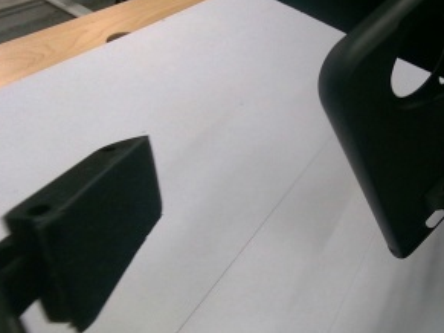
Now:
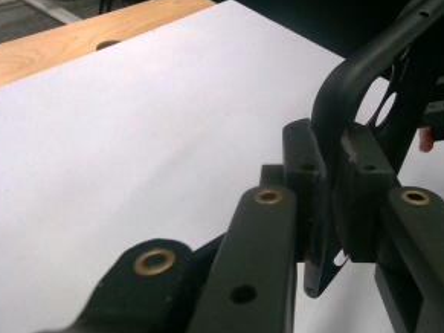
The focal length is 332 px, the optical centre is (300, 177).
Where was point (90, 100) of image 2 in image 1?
[99, 94]
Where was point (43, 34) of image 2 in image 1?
[53, 28]
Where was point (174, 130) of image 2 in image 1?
[185, 123]
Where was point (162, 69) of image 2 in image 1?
[172, 59]
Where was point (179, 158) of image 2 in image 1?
[190, 152]
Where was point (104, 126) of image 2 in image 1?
[113, 120]
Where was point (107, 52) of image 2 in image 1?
[116, 44]
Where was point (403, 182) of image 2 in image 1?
hidden
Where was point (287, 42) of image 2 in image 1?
[302, 26]
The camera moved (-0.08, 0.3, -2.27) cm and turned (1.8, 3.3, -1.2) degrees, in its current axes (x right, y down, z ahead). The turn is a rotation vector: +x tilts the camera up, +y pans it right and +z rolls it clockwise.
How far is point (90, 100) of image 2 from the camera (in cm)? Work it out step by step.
Same point in image 1: (99, 94)
Lens distortion: small
Without the rotation = (99, 94) rotated by (-1.8, -3.3, 1.2) degrees = (75, 98)
Parallax in x = 75 - 90 = -15 px
Pixels from centre = 75 - 300 = -225 px
Depth = (focal length * move right - pixels from centre * move ahead) / parallax = (332 * (-0.08) - (-225) * (-2.27)) / (-15) = (-26.56 - 510.75) / (-15) = -537.31 / (-15) = 35.8 cm
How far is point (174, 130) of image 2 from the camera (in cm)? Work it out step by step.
Same point in image 1: (185, 123)
Lens distortion: small
Without the rotation = (185, 123) rotated by (-1.8, -3.3, 1.2) degrees = (165, 130)
Parallax in x = 165 - 174 = -9 px, too small to triangulate
Depth by eye: about 37.0 cm
